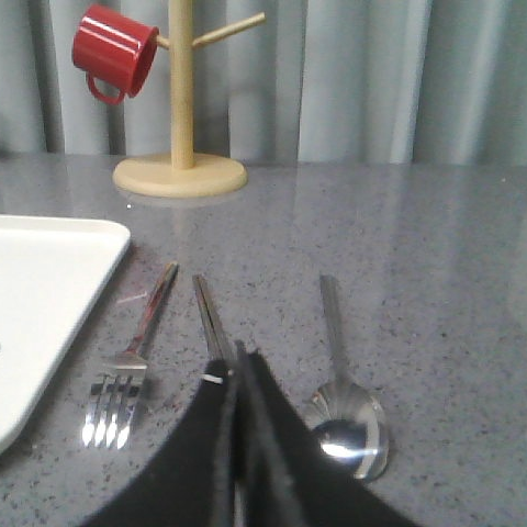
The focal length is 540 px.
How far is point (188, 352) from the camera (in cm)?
29.4
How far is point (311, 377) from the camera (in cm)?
27.7
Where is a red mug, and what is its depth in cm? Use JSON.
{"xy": [113, 46], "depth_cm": 53.1}
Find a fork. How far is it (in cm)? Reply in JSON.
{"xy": [115, 390], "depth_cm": 26.0}
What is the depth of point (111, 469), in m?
0.218
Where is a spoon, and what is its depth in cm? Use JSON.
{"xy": [345, 416], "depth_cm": 24.7}
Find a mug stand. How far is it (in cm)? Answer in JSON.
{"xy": [181, 172], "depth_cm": 58.9}
